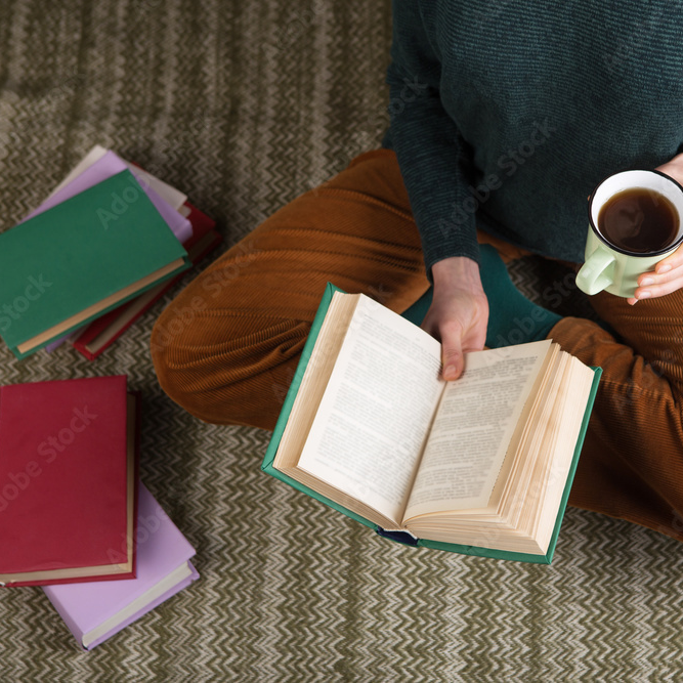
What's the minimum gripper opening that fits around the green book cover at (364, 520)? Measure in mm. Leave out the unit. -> 248
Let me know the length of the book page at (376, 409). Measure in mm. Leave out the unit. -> 161
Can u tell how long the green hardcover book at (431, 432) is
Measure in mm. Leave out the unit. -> 249
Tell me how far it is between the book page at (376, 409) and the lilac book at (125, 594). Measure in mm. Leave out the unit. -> 467
